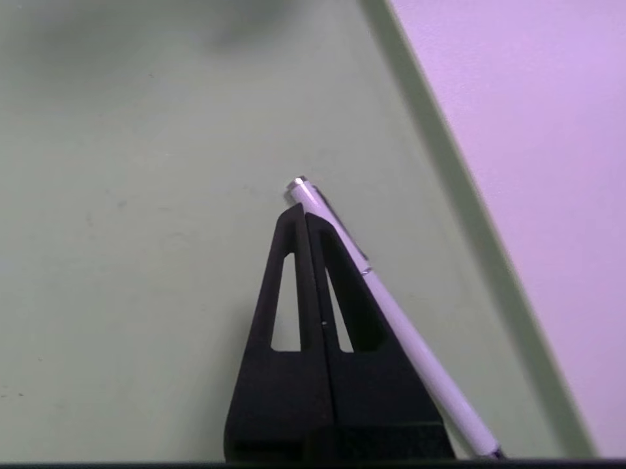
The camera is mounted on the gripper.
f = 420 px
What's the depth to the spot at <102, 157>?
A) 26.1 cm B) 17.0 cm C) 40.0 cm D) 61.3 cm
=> B) 17.0 cm
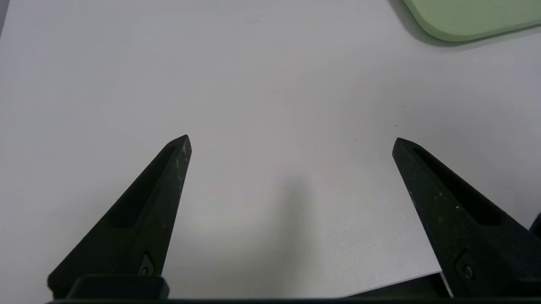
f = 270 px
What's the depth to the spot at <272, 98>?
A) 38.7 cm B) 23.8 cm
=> B) 23.8 cm
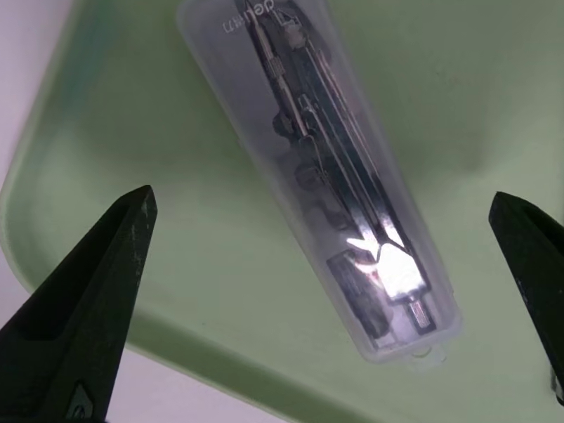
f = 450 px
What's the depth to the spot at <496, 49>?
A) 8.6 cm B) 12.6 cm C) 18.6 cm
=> B) 12.6 cm
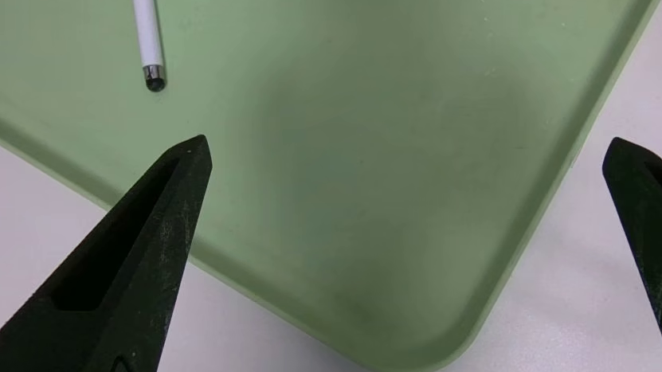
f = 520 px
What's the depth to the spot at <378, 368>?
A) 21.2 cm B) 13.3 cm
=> A) 21.2 cm
